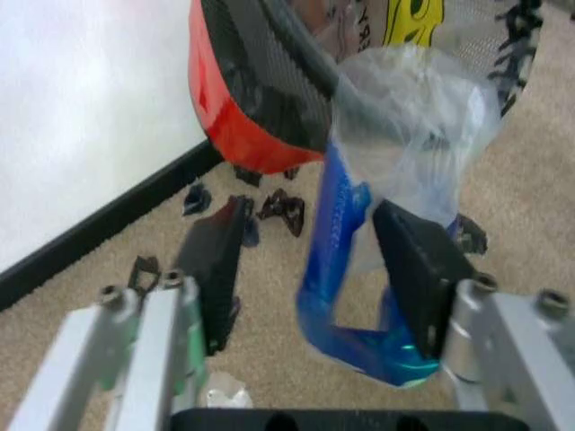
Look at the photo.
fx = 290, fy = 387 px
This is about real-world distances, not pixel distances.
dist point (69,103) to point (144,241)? 20 centimetres.
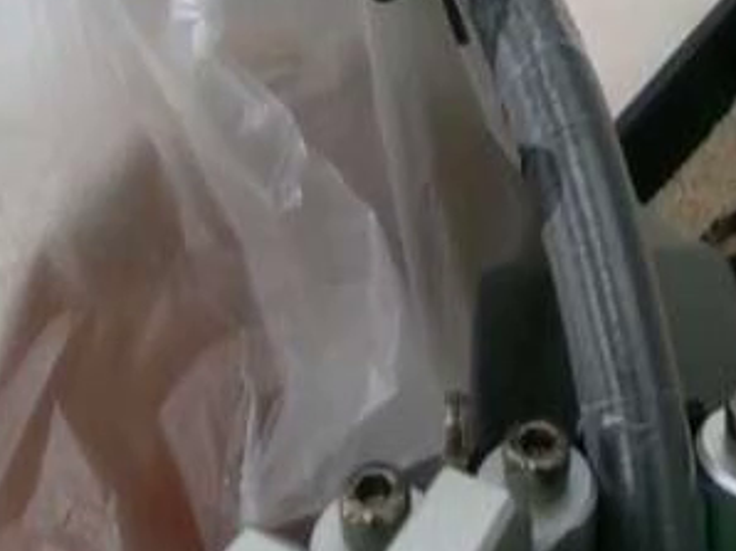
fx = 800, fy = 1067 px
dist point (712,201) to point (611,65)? 9 centimetres.
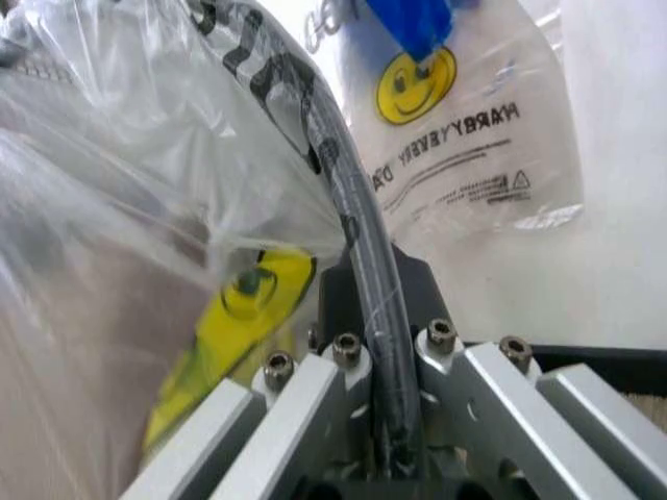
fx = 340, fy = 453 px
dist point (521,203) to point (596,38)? 14 centimetres.
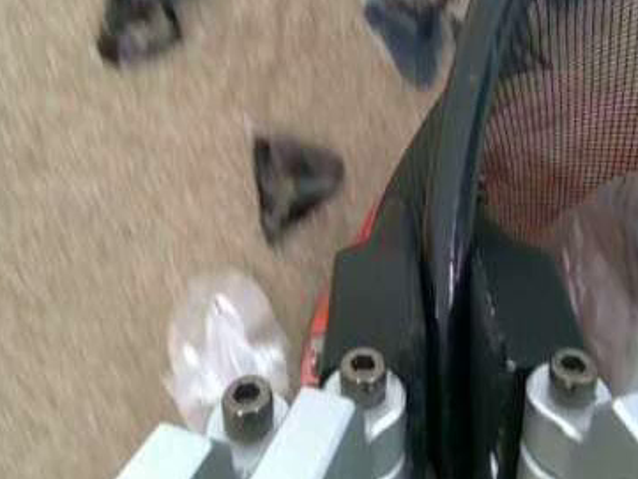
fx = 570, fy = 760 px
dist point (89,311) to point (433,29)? 27 centimetres.
